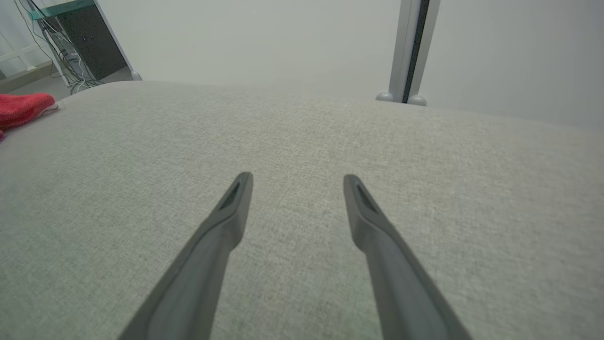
From the camera's viewpoint, the farther of the point at (57, 120) and the point at (479, 253) is the point at (57, 120).
The point at (192, 221) lies at a distance from the point at (373, 24) of about 19.9 inches.
The camera is separated from the point at (524, 270) by 4.4 inches.
The point at (127, 188) appears at a camera distance of 7.3 inches.
The camera sees the point at (192, 221) at a depth of 6.1 inches.
Looking through the camera, the point at (373, 24) is about 18.3 inches away.
